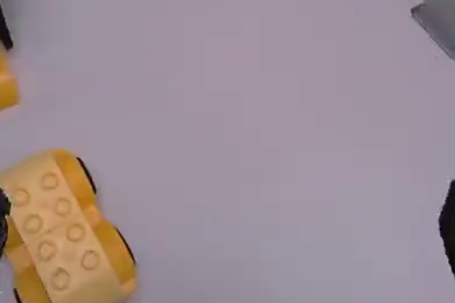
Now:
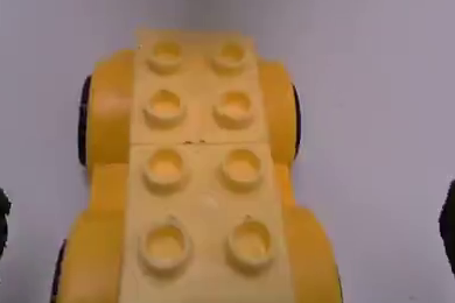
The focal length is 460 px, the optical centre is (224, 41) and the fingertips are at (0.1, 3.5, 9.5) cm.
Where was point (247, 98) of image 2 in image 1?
[65, 199]
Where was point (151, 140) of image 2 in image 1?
[34, 240]
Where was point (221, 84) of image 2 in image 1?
[50, 197]
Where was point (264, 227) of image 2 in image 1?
[92, 251]
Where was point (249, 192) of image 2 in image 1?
[81, 239]
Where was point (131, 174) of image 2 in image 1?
[32, 257]
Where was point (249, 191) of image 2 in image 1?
[81, 239]
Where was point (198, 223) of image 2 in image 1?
[67, 263]
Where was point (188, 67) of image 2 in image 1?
[32, 195]
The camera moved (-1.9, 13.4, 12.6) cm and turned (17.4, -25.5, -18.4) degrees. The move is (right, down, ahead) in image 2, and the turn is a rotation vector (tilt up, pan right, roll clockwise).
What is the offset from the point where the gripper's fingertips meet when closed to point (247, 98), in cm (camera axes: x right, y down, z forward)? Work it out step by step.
In image 1: (65, 199)
Lens distortion: small
With the camera's turn undone = (65, 199) rotated by (-17.4, 25.5, 18.4) degrees = (199, 325)
Parallax in y = 325 - 98 = 227 px
Pixels from centre = 325 - 41 = 284 px
Depth = (focal length × move down - pixels from centre × move ahead) / parallax = (460 × 13.4 - 284 × 12.6) / 227 = (6164 - 3578.4) / 227 = 2585.6 / 227 = 11.4 cm
Right of the camera = (x - centre x) × depth / focal length = (247 - 224) × 11.4 / 460 = 0.6 cm
Down from the camera = (y - centre y) × depth / focal length = (98 - 41) × 11.4 / 460 = 1.4 cm
Offset = (right, down, depth) - fingertips = (0.6, 1.4, 11.4) - (0.1, 3.5, 9.5) = (0.5, -2.1, 1.9) cm
Between the fingers? no
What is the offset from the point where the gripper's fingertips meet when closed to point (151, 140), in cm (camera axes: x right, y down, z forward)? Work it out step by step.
In image 1: (34, 240)
Lens distortion: small
With the camera's turn undone = (34, 240) rotated by (-17.4, 25.5, 18.4) degrees = (156, 352)
Parallax in y = 352 - 140 = 212 px
Pixels from centre = 352 - 41 = 311 px
Depth = (focal length × move down - pixels from centre × move ahead) / parallax = (460 × 13.4 - 311 × 12.6) / 212 = (6164 - 3918.6) / 212 = 2245.4 / 212 = 10.6 cm
Right of the camera = (x - centre x) × depth / focal length = (151 - 224) × 10.6 / 460 = -1.7 cm
Down from the camera = (y - centre y) × depth / focal length = (140 - 41) × 10.6 / 460 = 2.3 cm
Offset = (right, down, depth) - fingertips = (-1.7, 2.3, 10.6) - (0.1, 3.5, 9.5) = (-1.8, -1.2, 1.1) cm
Between the fingers? no
